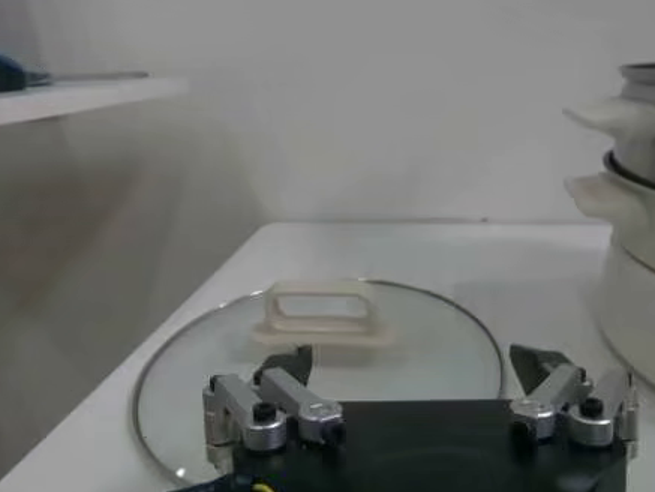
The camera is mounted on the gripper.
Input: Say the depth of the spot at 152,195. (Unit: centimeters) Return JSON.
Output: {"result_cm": 77.4}
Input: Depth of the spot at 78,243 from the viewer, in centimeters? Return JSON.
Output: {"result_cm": 82.8}
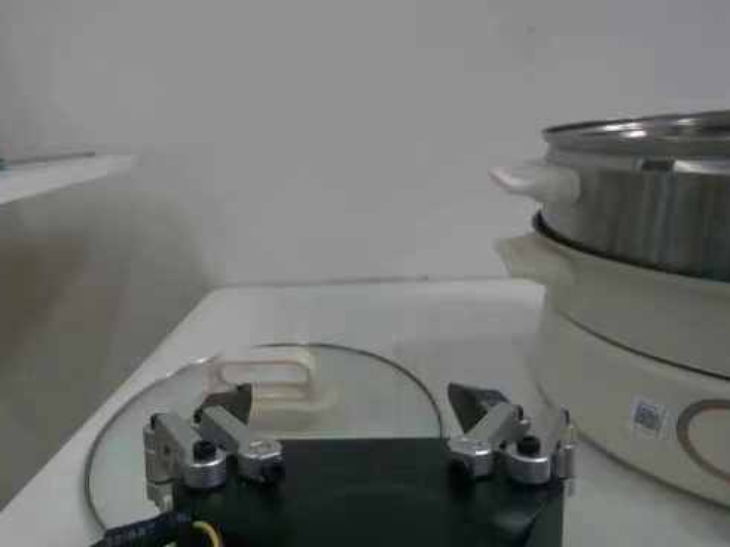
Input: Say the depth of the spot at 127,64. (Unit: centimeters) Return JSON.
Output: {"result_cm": 63.8}
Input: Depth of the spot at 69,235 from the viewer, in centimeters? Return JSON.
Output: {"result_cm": 71.4}
